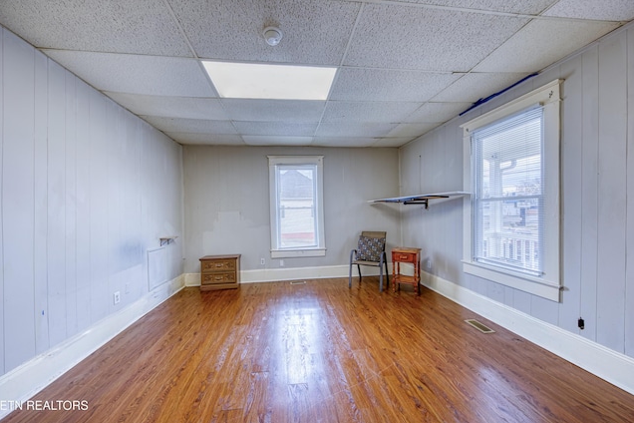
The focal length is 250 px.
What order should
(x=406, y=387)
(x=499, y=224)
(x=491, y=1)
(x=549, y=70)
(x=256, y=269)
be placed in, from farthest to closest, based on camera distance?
(x=256, y=269), (x=499, y=224), (x=549, y=70), (x=406, y=387), (x=491, y=1)

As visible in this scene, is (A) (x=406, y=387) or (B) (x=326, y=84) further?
(B) (x=326, y=84)

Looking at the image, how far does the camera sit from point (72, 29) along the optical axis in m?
1.59

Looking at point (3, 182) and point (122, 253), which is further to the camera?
point (122, 253)

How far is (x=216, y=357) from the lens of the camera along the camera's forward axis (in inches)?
82.9

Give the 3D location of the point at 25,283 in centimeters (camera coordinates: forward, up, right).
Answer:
(167, -49, -198)

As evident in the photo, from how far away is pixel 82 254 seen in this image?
216cm

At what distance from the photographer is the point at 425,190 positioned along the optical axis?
3956 mm

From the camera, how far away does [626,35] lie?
165 centimetres

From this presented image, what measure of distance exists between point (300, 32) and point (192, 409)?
253 centimetres

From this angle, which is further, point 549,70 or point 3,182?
point 549,70

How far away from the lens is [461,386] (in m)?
1.71

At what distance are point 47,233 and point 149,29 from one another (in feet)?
5.40

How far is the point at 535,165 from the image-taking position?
2.27m

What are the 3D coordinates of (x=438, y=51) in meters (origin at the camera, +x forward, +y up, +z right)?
(1.87, 1.21, 0.91)

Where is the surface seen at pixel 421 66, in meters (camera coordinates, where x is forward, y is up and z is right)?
(2.06, 1.21, 0.87)

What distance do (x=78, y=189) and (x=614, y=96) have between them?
421cm

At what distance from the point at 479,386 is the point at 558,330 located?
0.99 metres

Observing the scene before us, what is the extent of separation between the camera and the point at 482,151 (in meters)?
2.87

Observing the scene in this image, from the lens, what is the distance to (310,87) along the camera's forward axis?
8.43 ft

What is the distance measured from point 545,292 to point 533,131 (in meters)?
1.46

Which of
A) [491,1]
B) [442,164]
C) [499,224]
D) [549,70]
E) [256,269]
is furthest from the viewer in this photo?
[256,269]

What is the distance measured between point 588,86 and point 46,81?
4.09m
